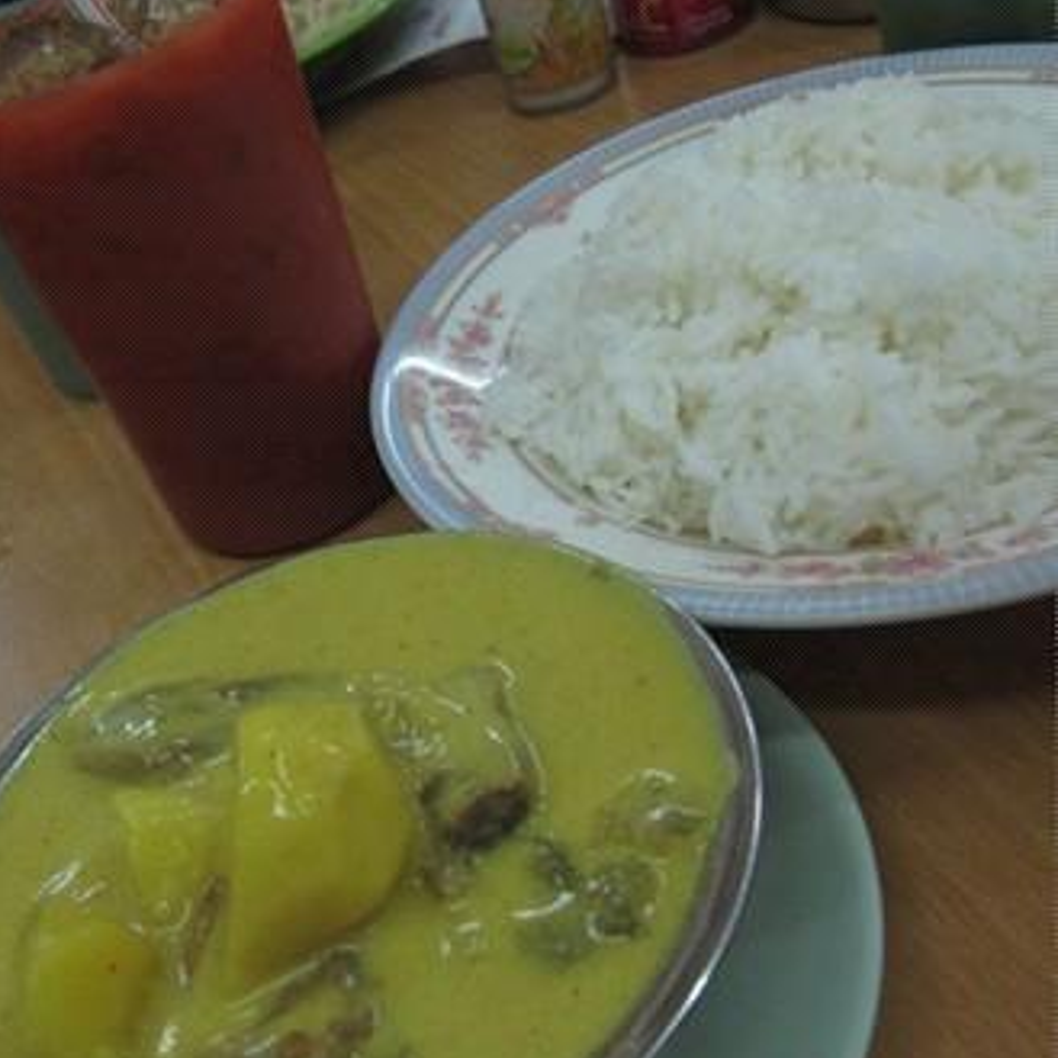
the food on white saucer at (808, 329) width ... 14.6 centimeters
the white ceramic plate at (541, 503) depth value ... 55.3 centimeters
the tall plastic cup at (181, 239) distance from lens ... 56.0 centimeters
